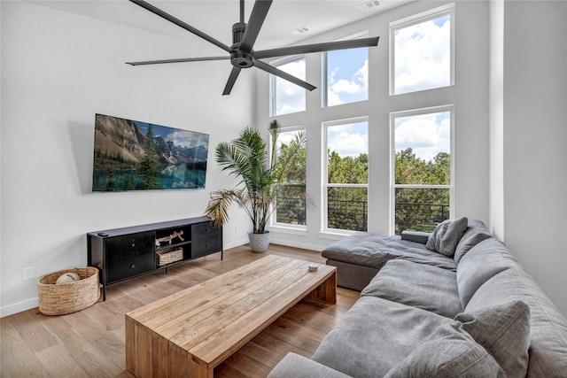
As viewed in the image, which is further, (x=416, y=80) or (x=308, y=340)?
(x=416, y=80)

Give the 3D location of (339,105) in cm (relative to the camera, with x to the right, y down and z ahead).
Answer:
(96, -143, 446)

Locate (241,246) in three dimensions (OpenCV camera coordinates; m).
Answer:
(-0.82, 1.12, 5.04)

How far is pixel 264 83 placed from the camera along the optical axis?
5.33 meters

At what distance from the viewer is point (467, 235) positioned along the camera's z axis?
2.60 m

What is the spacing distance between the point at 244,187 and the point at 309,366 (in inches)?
160

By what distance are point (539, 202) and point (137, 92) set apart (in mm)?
4642

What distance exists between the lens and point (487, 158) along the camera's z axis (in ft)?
10.9

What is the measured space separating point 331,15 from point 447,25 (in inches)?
64.2

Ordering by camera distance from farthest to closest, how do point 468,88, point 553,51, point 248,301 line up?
point 468,88 > point 553,51 > point 248,301

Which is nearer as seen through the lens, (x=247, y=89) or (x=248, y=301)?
(x=248, y=301)

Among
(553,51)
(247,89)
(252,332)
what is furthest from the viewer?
(247,89)

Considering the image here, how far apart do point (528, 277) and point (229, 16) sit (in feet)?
13.3

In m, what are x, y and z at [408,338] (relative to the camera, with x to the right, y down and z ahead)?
(0.67, 0.80, 1.38)

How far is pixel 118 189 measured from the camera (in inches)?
130

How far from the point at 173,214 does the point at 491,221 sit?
432 cm

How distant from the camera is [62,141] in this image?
287cm

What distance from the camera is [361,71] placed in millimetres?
4320

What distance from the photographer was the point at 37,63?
8.83 feet

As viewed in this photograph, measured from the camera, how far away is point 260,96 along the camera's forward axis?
5371mm

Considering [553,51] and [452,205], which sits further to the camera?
[452,205]

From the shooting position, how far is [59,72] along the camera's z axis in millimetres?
2836

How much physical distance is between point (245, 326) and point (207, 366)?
0.35 metres
